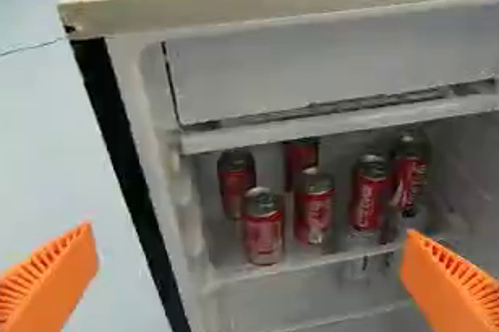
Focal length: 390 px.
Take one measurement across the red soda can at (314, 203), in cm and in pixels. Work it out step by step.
Physical span ≈ 11.4 cm
Opposite edges: (312, 244), (316, 168)
Span in pixels = √((316 - 312)² + (244 - 168)²) = 76 px
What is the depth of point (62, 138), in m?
1.505
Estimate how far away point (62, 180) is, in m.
1.299
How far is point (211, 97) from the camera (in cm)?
35.5
